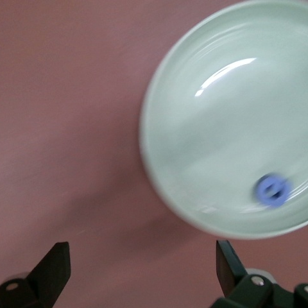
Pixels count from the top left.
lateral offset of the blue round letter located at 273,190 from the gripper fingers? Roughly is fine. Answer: Right: 12 centimetres
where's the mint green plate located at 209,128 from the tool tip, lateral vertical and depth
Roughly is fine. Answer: Right: 6 centimetres, up: 8 centimetres, forward: 7 centimetres
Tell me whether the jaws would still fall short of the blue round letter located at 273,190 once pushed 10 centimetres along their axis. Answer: No
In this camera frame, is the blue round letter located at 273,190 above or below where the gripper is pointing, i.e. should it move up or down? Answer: Up
